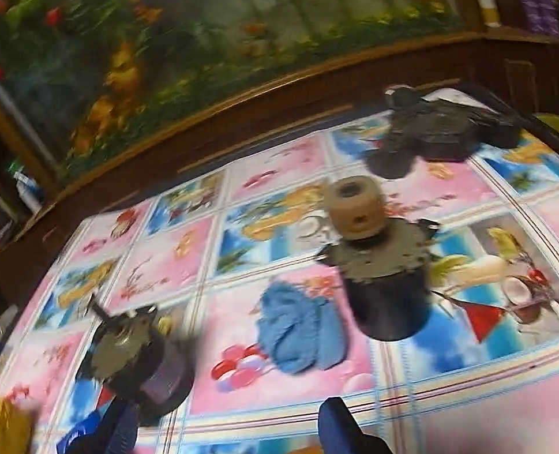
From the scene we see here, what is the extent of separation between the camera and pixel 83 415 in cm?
24.4

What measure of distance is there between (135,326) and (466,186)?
31.4cm

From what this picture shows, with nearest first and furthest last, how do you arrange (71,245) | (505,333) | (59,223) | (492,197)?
1. (505,333)
2. (492,197)
3. (71,245)
4. (59,223)

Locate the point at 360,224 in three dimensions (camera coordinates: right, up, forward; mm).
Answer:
(43, 3, 186)

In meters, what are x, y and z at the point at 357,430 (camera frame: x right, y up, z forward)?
(0.025, -0.057, 0.089)

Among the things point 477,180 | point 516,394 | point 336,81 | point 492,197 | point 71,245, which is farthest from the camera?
point 336,81

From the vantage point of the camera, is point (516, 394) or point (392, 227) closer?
point (516, 394)

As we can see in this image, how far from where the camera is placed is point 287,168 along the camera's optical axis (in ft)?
1.554

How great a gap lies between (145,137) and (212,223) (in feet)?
3.196

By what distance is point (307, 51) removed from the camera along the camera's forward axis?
1.122 m

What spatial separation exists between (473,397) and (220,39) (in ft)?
4.136

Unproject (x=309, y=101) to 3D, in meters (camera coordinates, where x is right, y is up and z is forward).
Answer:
(0.110, 0.426, 1.147)

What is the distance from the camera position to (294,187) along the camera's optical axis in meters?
0.424

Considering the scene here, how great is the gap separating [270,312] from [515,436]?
164mm

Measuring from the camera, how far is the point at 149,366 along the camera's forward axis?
0.665 feet

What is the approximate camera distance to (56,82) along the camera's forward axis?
3.694ft

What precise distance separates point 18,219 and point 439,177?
1.671 m

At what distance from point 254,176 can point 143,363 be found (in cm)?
33.8

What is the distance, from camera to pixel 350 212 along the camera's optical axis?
185 mm

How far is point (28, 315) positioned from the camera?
0.425m

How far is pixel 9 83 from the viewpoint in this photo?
1086mm

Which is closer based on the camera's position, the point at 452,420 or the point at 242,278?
the point at 452,420

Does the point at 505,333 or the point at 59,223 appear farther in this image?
the point at 59,223
